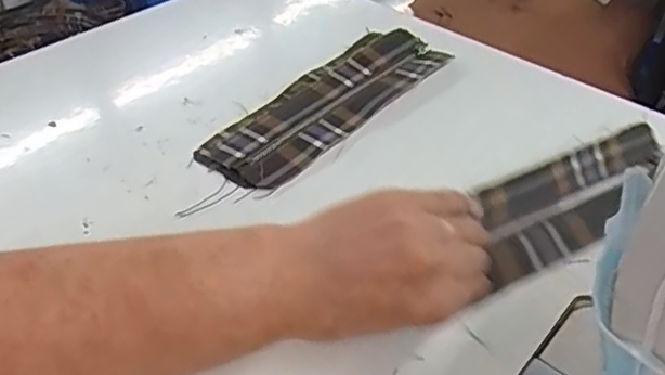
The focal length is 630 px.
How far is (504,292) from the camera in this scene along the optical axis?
1.298 feet

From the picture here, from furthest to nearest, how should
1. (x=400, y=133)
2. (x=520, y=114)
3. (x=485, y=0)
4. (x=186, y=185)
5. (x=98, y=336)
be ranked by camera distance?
(x=485, y=0) → (x=520, y=114) → (x=400, y=133) → (x=186, y=185) → (x=98, y=336)

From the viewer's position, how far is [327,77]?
562mm

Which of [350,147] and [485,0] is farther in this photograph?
[485,0]

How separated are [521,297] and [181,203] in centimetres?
23.6

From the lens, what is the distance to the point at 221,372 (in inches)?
13.63

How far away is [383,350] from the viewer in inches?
14.21

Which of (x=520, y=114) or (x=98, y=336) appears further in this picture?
(x=520, y=114)

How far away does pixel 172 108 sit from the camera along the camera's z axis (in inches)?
20.85

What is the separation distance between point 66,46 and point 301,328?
42.8cm

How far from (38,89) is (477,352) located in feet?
1.422

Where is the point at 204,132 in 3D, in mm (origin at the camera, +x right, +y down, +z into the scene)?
(-104, -44, 512)

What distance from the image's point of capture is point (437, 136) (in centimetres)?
60.6

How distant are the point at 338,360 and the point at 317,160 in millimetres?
179

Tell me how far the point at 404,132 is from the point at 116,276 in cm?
33.0

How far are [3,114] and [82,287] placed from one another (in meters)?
0.347

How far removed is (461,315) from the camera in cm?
38.0

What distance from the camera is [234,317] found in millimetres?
293

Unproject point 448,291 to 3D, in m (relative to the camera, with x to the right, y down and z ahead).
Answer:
(0.057, 0.050, 0.309)

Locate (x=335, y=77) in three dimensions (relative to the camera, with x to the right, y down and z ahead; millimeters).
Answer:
(2, -97, 560)

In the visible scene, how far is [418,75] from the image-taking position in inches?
22.50

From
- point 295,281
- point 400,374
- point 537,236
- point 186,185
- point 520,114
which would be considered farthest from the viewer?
point 520,114
